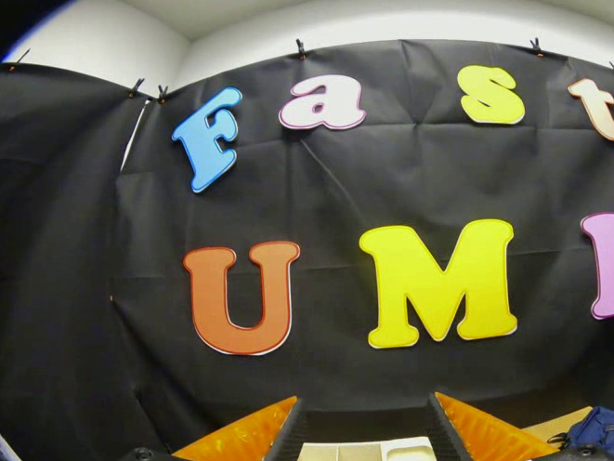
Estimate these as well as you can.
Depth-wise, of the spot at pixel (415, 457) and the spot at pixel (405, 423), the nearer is the spot at pixel (415, 457).
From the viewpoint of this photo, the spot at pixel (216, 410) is 23 inches away.
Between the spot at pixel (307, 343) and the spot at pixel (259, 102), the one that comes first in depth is the spot at pixel (307, 343).
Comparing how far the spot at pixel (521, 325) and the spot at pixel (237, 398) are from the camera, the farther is the spot at pixel (237, 398).
